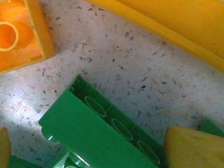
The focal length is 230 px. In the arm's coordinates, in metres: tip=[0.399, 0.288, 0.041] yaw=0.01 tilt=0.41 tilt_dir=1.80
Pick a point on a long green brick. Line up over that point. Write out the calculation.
Long green brick: pixel (105, 139)
Where the gripper would land: (86, 138)
Gap right in the picture ~ 0.008 m
Gap up in the picture ~ 0.003 m
Picture right, in the arm's axes = (cos(yaw), sin(yaw)) = (cos(0.01), sin(0.01)) = (1.000, 0.010)
Picture up, in the arm's axes = (-sin(yaw), cos(yaw)) = (-0.010, 1.000)
Move = gap right * picture right + gap up * picture up = 0.008 * (1.000, 0.010) + 0.003 * (-0.010, 1.000) = (0.008, 0.003) m
New position = tip + move = (0.399, 0.288) + (0.008, 0.003) = (0.407, 0.291) m
Distance to move = sqrt(0.008**2 + 0.003**2) = 0.009 m
Lined up before moving (within 0.02 m)? 0.009 < 0.02, so yes
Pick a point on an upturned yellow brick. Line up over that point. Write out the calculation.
Upturned yellow brick: pixel (7, 35)
Where the gripper would land: (86, 138)
Gap right in the picture ~ -0.039 m
Gap up in the picture ~ 0.043 m
Picture right, in the arm's axes = (cos(yaw), sin(yaw)) = (cos(0.01), sin(0.01)) = (1.000, 0.010)
Picture up, in the arm's axes = (-sin(yaw), cos(yaw)) = (-0.010, 1.000)
Move = gap right * picture right + gap up * picture up = -0.039 * (1.000, 0.010) + 0.043 * (-0.010, 1.000) = (-0.039, 0.043) m
New position = tip + move = (0.399, 0.288) + (-0.039, 0.043) = (0.360, 0.331) m
Distance to move = sqrt((-0.039)**2 + 0.043**2) = 0.058 m
Lined up before moving (within 0.02 m)? 0.058 >= 0.02, so no
